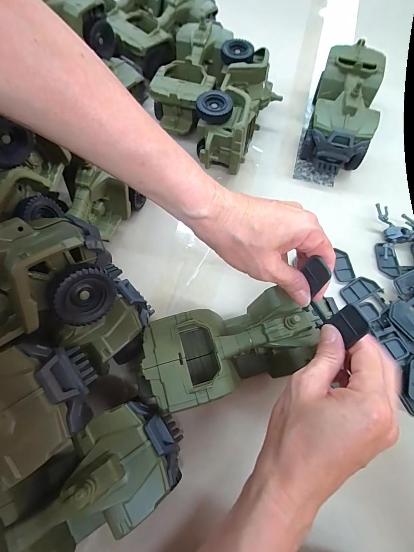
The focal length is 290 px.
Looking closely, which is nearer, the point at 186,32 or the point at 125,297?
the point at 125,297

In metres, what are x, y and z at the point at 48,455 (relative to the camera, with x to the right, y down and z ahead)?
(-0.101, 0.114, 0.184)

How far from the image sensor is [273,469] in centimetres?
17.6

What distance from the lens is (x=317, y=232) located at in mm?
211

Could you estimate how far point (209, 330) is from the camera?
252 millimetres

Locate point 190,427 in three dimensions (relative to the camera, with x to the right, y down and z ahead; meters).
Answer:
(-0.017, 0.151, 0.290)

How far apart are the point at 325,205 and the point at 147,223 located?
23.8cm

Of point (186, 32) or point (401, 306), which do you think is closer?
point (401, 306)

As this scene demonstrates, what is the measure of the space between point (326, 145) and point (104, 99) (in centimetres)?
30.5

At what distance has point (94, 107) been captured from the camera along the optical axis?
0.157 metres

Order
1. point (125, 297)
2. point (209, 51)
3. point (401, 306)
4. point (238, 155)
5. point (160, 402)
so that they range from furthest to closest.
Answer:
point (209, 51) > point (238, 155) > point (401, 306) > point (125, 297) > point (160, 402)

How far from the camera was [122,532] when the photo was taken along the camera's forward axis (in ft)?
0.662

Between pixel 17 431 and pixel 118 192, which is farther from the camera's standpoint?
pixel 118 192

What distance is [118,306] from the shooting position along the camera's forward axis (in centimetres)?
26.6

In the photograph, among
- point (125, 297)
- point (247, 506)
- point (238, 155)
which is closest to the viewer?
point (247, 506)

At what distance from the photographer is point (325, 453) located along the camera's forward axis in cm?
17.1

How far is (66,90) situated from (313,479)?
0.254 metres

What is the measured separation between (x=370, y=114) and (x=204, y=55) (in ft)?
0.795

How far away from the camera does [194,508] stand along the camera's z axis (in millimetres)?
258

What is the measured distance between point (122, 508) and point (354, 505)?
21.0 centimetres

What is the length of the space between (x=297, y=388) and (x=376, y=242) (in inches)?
10.36

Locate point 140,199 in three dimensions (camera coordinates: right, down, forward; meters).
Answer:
(-0.085, -0.097, 0.372)

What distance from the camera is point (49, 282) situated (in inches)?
8.01
